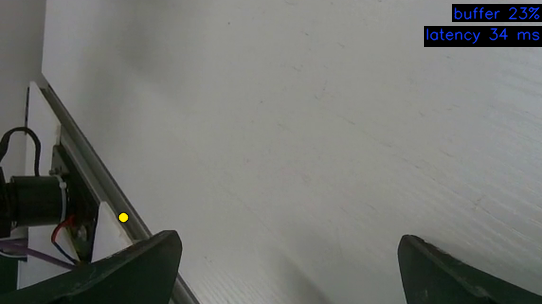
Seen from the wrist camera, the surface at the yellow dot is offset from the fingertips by 17.8cm to the left.
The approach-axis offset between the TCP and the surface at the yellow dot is 14.4cm.
